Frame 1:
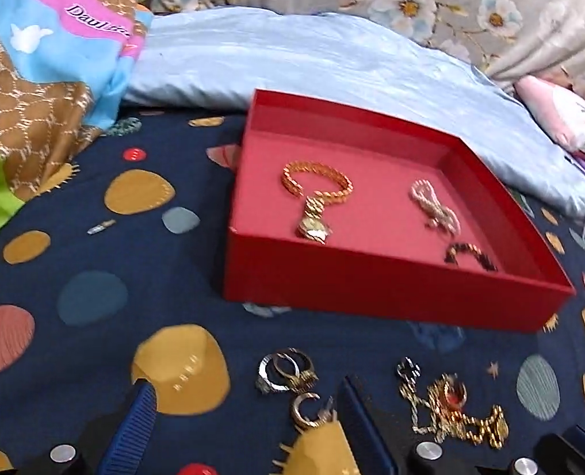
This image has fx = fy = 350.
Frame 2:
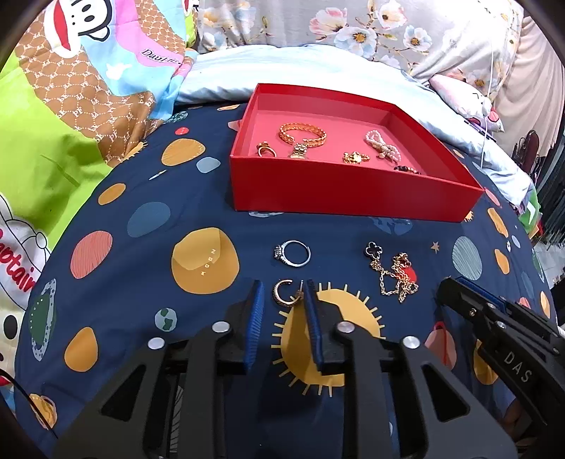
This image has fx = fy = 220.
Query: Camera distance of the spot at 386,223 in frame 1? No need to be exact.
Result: 28 centimetres
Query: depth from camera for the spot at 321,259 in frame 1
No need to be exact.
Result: 17 centimetres
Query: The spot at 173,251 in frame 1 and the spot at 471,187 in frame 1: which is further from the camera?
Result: the spot at 471,187 in frame 1
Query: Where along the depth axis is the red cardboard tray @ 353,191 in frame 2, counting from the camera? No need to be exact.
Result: 15 centimetres
